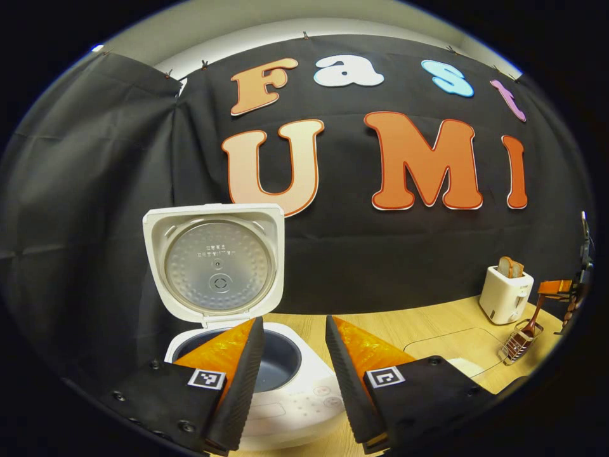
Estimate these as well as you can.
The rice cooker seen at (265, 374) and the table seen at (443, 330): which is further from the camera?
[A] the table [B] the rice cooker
A
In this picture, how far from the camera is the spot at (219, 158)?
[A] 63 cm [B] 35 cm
A
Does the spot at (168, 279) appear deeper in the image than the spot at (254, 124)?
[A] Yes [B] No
B
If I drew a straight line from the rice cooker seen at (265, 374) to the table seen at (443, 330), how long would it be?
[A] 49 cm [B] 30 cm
A
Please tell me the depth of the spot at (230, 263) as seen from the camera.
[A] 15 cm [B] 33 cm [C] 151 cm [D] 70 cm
B
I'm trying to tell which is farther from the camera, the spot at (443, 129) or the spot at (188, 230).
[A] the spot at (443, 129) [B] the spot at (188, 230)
A
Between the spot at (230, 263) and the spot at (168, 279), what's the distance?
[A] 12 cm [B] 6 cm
A
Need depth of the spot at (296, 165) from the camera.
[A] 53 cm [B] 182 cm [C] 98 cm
A
